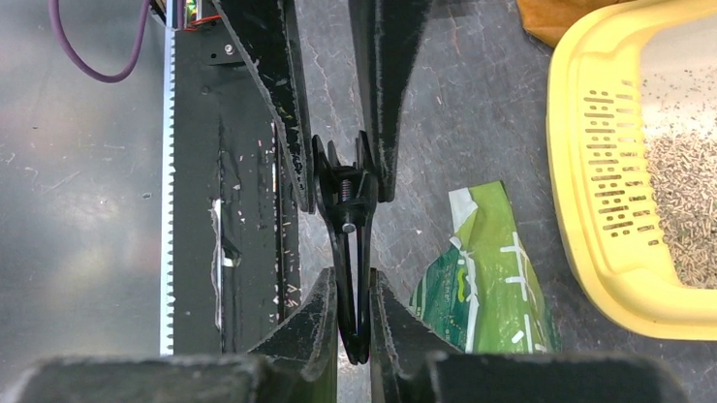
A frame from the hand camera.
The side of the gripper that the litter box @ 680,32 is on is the right.
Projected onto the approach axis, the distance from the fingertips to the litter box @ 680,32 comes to 10.1 in.
